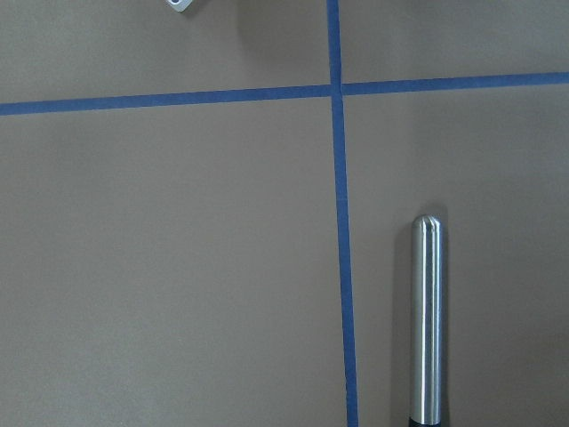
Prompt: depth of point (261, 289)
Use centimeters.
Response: 36.2

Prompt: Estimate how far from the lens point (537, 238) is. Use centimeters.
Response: 35.9

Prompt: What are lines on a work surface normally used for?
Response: They are normally used to mark out separate areas.

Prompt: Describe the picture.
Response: A shiny metal rod with a rounded end lies on a grey-brown surface crossed by blue lines, with part of a pale object at the top edge.

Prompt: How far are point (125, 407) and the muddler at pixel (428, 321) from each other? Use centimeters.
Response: 27.7

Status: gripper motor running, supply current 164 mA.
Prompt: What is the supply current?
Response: 164 mA

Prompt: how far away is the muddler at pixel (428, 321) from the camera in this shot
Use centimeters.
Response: 35.2

